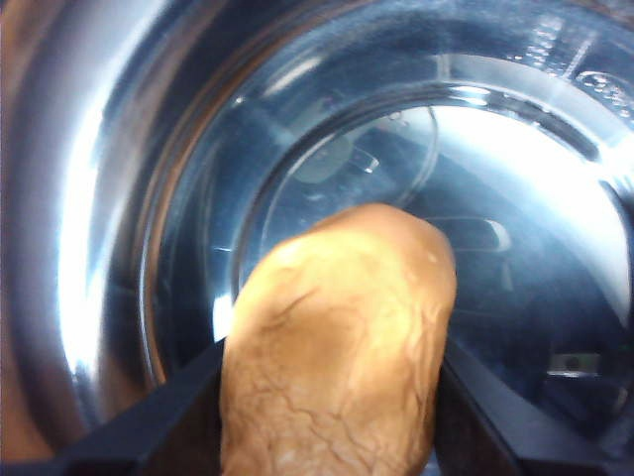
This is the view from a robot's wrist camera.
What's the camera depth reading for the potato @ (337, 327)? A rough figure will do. 9 centimetres
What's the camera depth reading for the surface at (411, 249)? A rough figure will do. 11 centimetres
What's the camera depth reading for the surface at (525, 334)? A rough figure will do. 16 centimetres
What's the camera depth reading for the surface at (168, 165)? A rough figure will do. 16 centimetres
